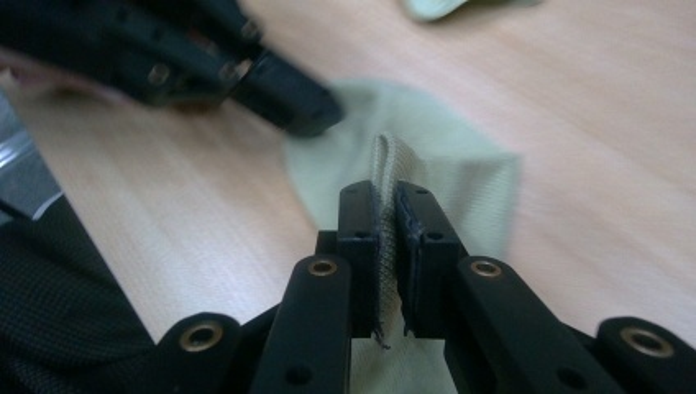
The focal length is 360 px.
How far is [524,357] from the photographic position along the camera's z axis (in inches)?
1.90

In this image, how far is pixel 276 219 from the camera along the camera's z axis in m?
0.156

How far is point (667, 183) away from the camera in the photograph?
0.139 meters

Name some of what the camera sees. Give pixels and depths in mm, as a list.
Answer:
- sock [394,169]: 102 mm

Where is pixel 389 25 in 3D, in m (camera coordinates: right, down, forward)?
(0.023, -0.093, 0.194)

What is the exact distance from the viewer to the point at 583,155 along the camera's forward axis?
0.489 ft

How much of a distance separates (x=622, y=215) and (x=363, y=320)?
0.120 m

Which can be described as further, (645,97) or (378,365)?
(645,97)

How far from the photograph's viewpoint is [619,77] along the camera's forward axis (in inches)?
6.36

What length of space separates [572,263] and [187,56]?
0.518 feet

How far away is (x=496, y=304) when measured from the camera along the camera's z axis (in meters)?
0.059

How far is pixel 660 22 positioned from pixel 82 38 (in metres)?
0.243

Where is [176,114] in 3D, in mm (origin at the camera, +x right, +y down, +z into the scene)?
(-90, -43, 187)

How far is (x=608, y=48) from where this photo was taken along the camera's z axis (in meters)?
0.169

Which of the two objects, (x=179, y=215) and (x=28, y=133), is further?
(x=28, y=133)

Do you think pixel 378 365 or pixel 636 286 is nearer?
pixel 378 365

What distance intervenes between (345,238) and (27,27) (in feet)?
0.380

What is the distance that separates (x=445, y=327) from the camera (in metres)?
0.076
